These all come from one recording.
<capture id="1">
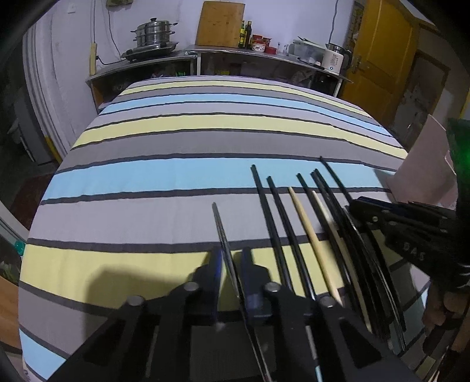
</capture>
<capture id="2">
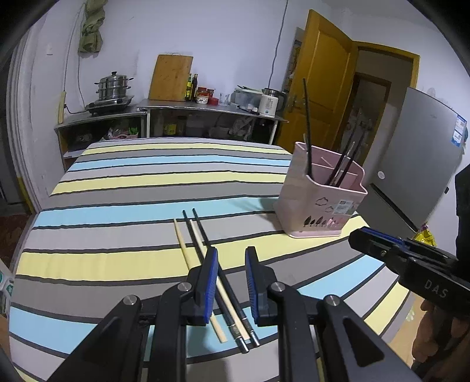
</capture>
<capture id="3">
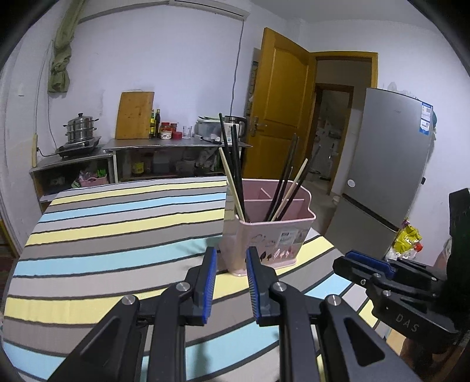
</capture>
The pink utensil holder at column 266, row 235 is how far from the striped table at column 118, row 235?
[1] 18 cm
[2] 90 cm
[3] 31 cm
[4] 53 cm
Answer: [3]
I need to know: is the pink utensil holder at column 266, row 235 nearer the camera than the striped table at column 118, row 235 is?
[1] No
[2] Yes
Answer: [2]
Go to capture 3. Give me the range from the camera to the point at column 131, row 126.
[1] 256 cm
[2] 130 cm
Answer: [2]
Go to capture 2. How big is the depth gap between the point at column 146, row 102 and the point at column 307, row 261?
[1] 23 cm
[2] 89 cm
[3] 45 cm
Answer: [2]
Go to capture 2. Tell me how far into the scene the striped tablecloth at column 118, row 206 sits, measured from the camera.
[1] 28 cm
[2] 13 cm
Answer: [1]
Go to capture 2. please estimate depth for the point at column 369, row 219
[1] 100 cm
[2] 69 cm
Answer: [1]
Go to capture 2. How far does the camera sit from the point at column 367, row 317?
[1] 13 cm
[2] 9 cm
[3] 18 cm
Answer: [3]
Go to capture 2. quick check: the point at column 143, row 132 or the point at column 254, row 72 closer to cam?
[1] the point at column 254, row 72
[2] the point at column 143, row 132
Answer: [2]
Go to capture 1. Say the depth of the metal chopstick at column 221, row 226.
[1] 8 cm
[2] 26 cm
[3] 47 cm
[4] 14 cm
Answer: [4]
